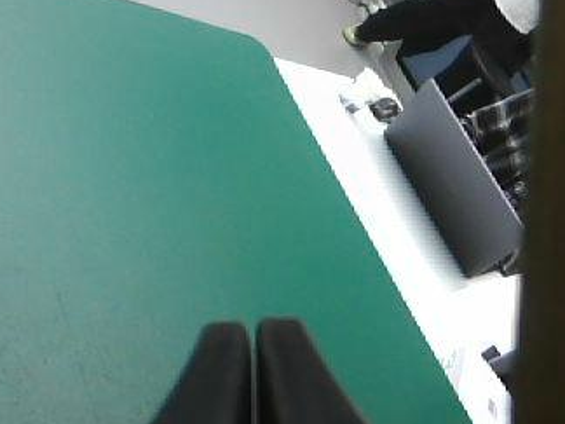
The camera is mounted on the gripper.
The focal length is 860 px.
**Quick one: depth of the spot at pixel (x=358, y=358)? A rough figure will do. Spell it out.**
Eighty centimetres.

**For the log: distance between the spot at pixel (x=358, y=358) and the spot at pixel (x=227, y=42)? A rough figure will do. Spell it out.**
Thirty-seven centimetres.

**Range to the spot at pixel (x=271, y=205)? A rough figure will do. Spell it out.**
Eighty-two centimetres.

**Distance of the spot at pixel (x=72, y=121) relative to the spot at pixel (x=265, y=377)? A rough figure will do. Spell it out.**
Fifty-six centimetres.

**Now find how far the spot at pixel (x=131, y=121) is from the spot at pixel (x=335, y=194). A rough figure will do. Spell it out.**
Thirty-two centimetres.

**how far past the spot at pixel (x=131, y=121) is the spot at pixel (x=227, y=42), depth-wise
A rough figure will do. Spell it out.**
Twenty-three centimetres.

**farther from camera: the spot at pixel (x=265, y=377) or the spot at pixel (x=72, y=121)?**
The spot at pixel (x=72, y=121).

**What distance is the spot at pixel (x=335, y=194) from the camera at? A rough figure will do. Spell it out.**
Ninety-five centimetres.

